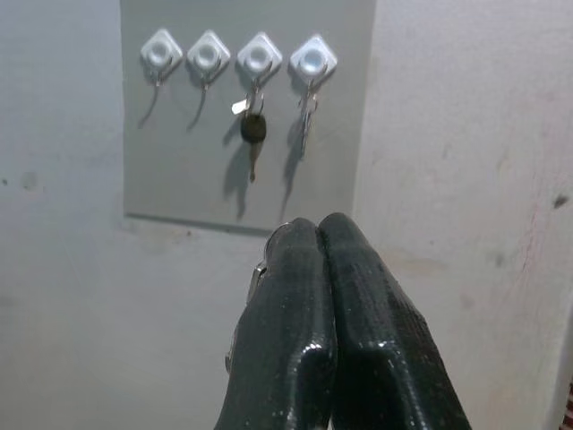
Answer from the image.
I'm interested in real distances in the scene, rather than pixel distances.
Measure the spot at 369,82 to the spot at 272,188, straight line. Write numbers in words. Seventeen centimetres
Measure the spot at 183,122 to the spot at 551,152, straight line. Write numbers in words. Forty-four centimetres
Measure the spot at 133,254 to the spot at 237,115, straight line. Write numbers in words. Twenty-five centimetres
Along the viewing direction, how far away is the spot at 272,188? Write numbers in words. Forty-five centimetres
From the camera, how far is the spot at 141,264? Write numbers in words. Fifty-one centimetres
